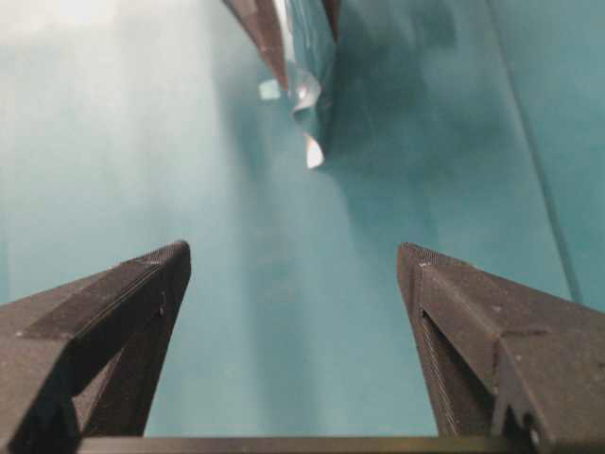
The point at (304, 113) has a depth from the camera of 32.0 centimeters.
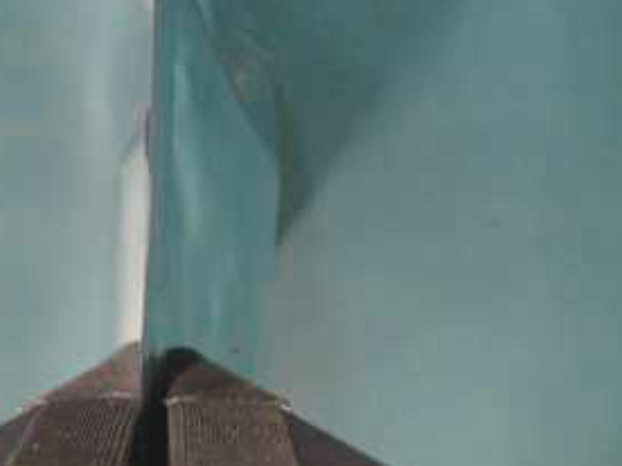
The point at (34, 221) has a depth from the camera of 30.5 centimeters.
